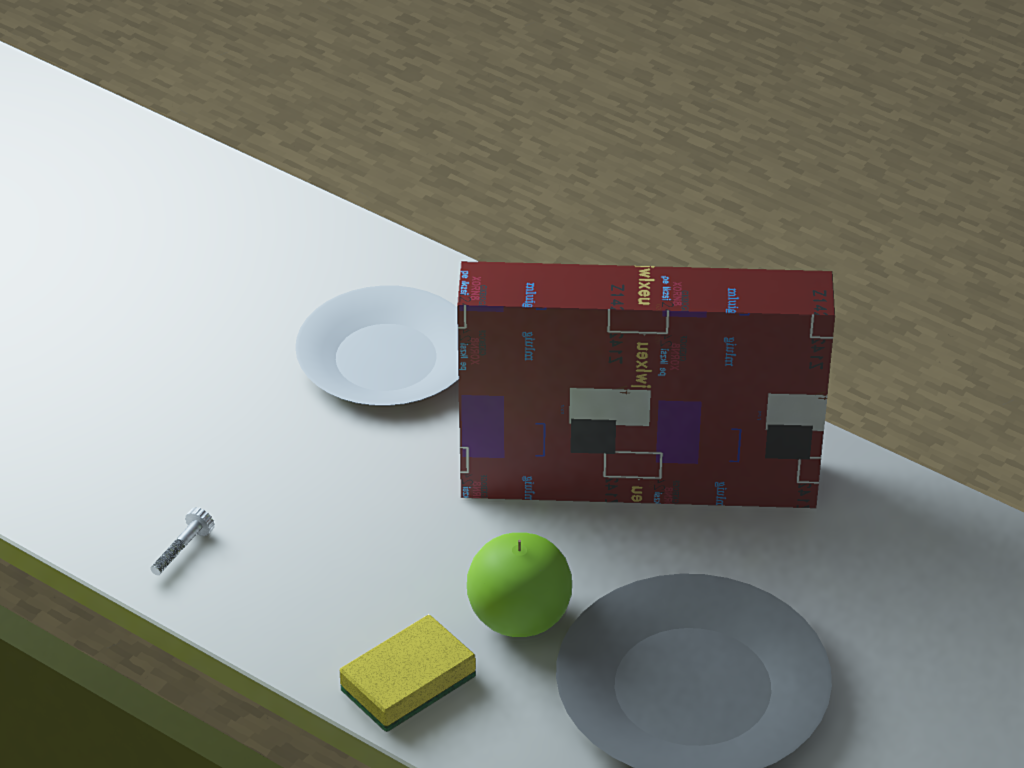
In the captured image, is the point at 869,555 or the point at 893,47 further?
the point at 893,47

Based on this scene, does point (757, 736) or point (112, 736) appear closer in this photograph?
point (112, 736)

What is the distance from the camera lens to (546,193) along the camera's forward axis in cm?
389.3

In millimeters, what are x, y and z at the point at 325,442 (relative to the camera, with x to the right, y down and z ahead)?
(-155, 49, 2388)

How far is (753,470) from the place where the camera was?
230.3 cm

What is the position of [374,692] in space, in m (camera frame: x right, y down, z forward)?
(-0.103, 0.231, 2.151)

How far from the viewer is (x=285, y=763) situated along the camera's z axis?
3153 mm

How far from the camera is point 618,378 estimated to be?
2242 millimetres

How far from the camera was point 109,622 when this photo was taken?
3.309 meters

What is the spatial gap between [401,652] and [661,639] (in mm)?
203

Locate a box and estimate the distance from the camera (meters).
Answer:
[643,383], 2.245 meters

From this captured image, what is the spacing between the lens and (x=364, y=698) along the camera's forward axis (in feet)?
7.072

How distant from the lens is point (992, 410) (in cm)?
357.2

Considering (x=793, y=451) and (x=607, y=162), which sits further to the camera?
(x=607, y=162)

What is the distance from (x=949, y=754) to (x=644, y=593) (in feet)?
0.883

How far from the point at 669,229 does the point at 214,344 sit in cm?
144.5

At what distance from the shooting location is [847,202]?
12.723ft

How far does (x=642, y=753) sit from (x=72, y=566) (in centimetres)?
49.1
